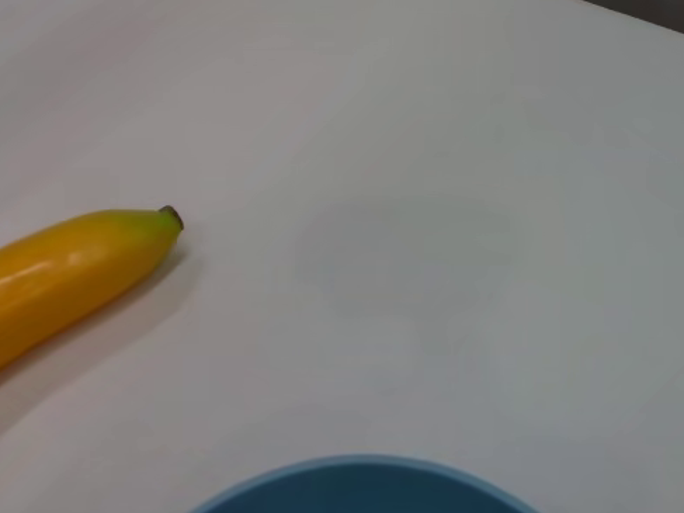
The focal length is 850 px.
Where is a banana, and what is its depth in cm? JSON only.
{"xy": [59, 277], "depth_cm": 33.1}
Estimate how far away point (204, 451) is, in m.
0.31
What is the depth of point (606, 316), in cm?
35.8
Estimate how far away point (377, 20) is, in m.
0.51
